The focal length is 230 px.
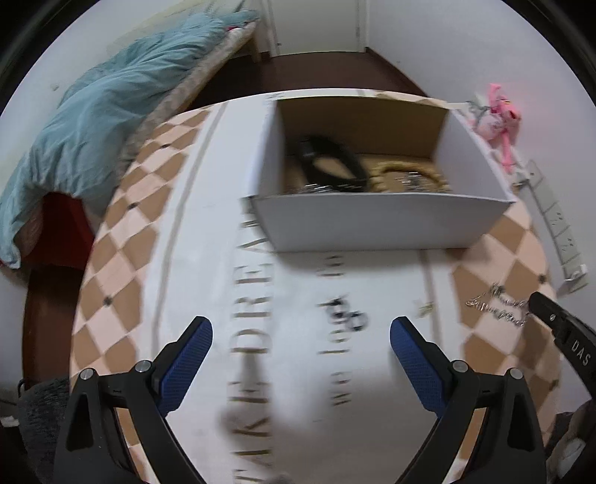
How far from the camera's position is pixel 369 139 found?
8.05 inches

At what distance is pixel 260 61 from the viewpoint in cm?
158.1

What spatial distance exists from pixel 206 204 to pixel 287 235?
4.28 inches

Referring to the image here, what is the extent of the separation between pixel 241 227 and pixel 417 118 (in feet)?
0.66

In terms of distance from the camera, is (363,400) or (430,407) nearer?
(430,407)

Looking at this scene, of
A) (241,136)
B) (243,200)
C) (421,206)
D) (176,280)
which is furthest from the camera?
(241,136)

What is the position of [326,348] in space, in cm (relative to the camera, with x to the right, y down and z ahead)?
(1.8, 6.5, 14.7)

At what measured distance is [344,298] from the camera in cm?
16.1

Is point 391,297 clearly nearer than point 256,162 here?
No

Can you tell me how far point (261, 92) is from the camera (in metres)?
1.20

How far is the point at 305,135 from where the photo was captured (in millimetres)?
205

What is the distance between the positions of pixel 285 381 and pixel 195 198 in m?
0.19

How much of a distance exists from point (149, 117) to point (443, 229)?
578 millimetres

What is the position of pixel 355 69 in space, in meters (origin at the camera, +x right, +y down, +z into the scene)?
(0.432, -1.420, 1.308)

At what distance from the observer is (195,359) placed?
89 millimetres

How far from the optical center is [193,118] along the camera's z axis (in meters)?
0.31

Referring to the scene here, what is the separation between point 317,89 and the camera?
1.003 ft
